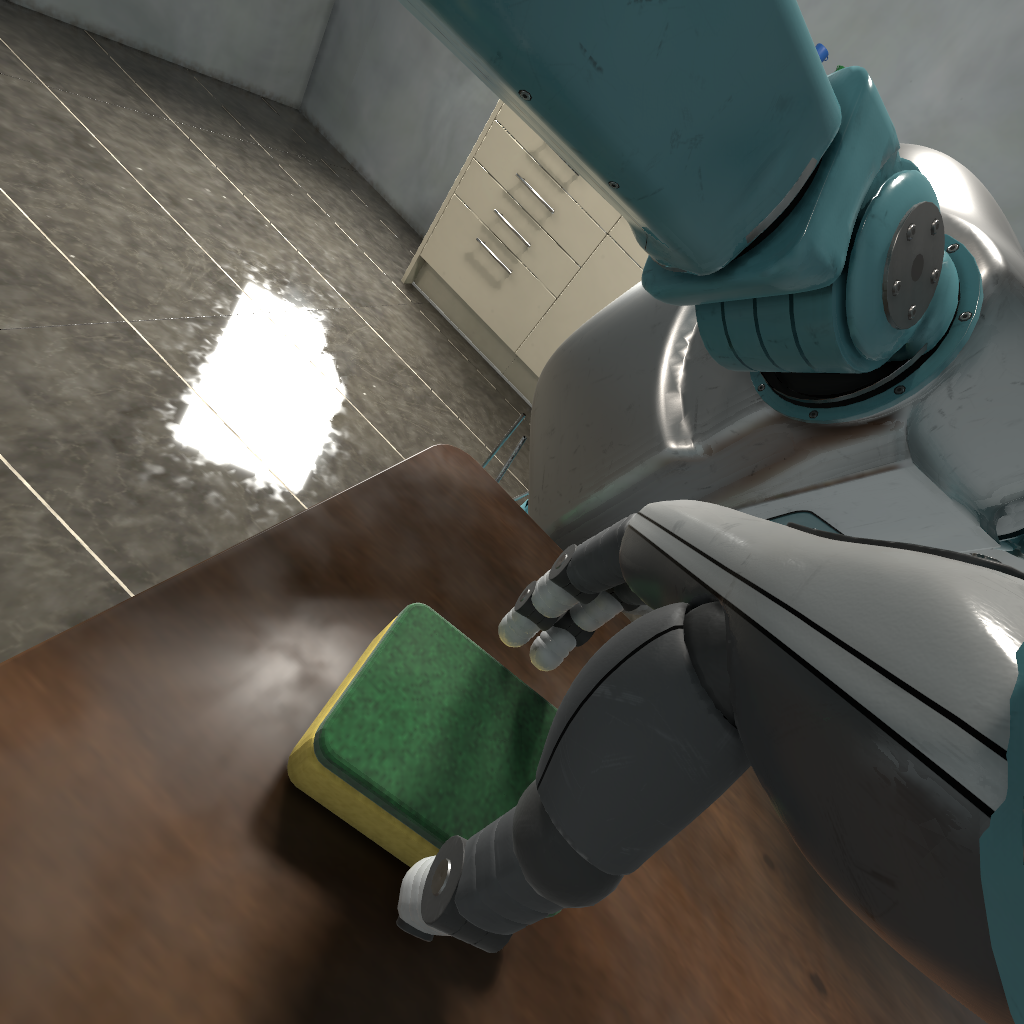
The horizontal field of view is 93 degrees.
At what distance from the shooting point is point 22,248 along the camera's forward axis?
1.13 m

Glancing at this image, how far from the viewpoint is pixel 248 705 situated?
0.16 m

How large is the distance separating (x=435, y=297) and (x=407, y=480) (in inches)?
88.13

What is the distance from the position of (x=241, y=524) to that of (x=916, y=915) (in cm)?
118.4

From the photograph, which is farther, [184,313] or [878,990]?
[184,313]

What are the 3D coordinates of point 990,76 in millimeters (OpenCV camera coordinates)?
(1631, -1484, 1660)

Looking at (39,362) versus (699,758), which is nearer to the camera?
(699,758)

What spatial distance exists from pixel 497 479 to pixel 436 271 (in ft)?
6.07

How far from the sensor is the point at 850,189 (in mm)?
198

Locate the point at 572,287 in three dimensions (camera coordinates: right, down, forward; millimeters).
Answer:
(240, -891, 1933)

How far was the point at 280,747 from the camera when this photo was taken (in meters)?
0.16

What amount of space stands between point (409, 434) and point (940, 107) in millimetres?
2211

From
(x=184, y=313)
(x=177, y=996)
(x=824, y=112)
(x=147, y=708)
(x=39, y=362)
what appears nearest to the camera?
(x=177, y=996)

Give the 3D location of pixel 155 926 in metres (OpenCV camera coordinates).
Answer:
(-0.087, 0.102, 0.120)

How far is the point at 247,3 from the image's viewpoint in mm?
2169

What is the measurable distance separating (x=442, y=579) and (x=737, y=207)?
0.666 feet

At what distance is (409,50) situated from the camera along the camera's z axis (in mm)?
2373

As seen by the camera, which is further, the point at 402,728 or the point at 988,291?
the point at 988,291

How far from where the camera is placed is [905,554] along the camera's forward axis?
6.6cm

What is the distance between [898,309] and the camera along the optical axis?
23.1cm

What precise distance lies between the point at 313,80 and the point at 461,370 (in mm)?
1998

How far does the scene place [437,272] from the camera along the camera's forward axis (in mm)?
2142

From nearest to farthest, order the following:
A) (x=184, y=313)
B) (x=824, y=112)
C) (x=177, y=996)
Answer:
(x=177, y=996) → (x=824, y=112) → (x=184, y=313)
